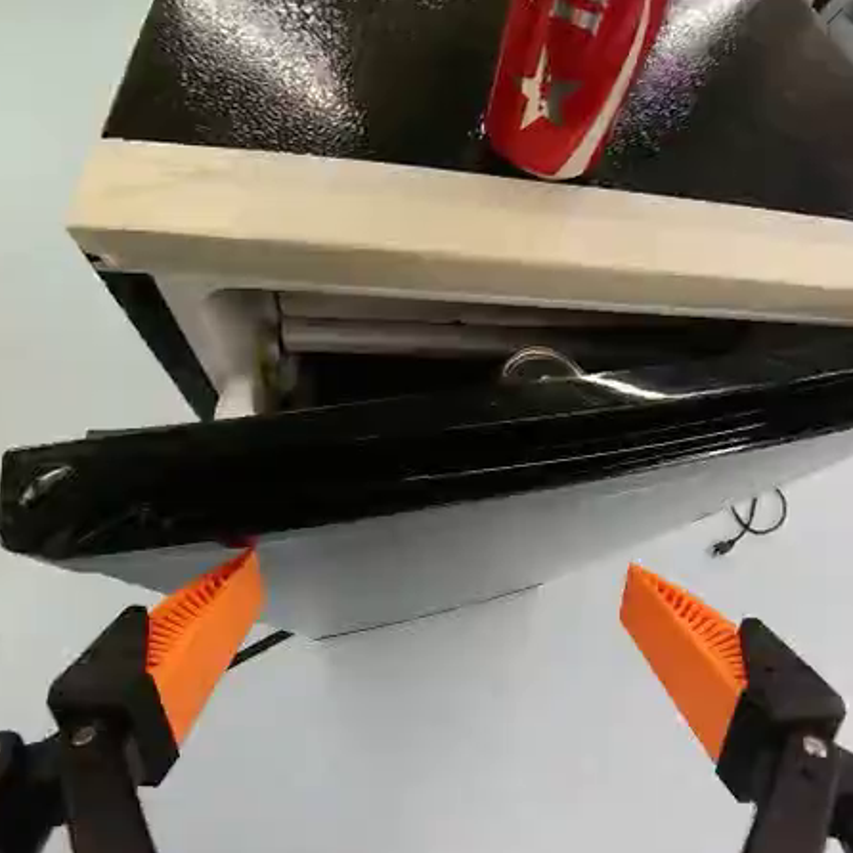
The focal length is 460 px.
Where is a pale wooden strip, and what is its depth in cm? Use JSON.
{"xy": [503, 226], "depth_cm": 20.7}
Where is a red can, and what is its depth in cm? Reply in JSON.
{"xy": [572, 79], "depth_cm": 17.8}
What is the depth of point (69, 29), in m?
1.338
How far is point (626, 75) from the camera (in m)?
0.178
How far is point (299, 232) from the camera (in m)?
0.191
